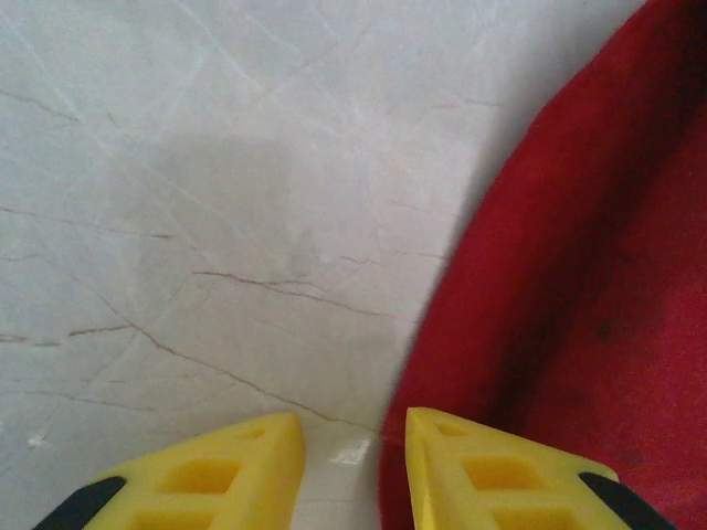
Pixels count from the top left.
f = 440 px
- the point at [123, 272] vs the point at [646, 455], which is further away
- It would be the point at [646, 455].
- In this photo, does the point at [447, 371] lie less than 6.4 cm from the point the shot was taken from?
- No
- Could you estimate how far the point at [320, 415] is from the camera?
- Estimated at 9.2 cm.
